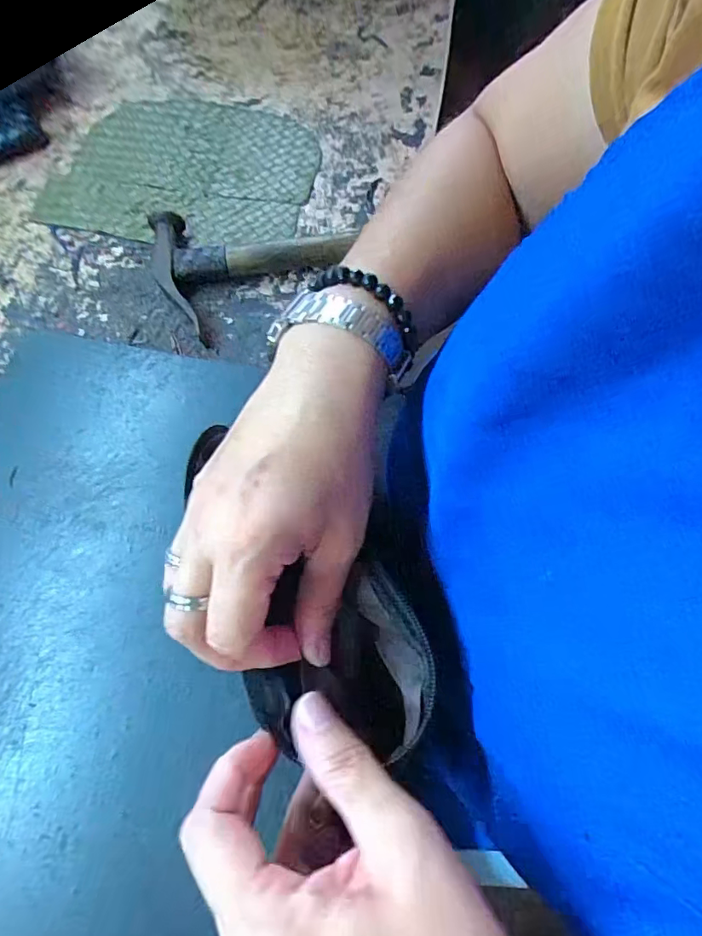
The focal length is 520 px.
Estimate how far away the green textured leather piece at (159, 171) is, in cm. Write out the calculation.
Edge pixels: (50, 178), (316, 178)
Actual span ≈ 25.0 cm
Span in pixels = 316 - 50 = 266 px
Depth = focal length × actual span / span in pixels = 520 × 25.0 / 266 = 48.9 cm
